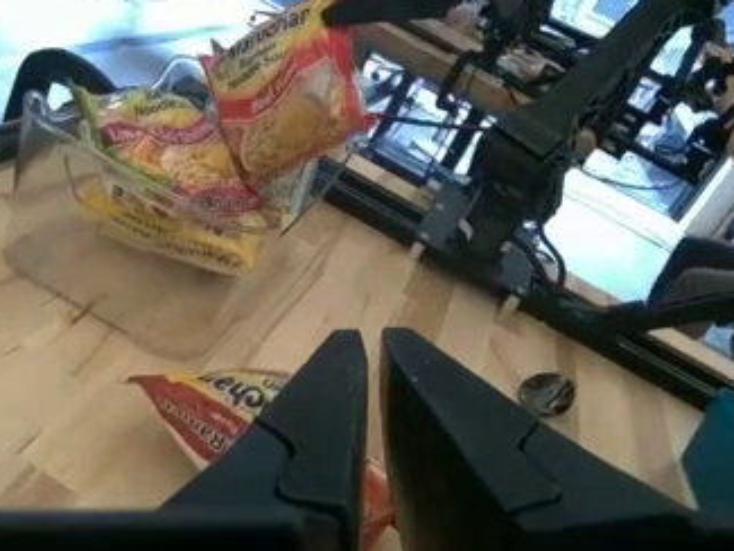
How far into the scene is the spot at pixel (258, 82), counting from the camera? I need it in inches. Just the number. 18.2
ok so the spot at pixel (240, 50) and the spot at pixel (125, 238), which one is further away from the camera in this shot spot at pixel (240, 50)
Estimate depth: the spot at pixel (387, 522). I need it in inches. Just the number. 15.1
